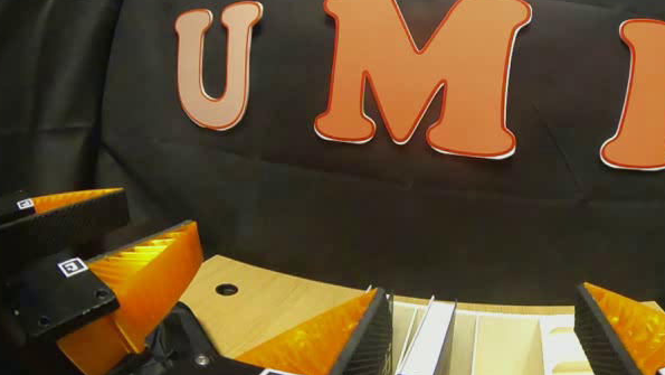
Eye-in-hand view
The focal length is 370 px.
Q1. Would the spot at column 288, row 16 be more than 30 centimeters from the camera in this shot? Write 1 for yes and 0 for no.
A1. 1

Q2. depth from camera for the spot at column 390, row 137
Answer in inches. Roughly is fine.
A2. Around 22 inches.

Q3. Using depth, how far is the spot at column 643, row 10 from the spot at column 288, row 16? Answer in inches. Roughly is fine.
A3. approx 23 inches

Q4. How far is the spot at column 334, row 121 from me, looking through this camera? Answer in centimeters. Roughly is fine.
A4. Somewhere near 60 centimeters.

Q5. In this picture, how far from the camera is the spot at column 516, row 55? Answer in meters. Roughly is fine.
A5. It's 0.42 meters away.

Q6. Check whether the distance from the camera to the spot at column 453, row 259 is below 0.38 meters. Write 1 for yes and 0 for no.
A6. 0

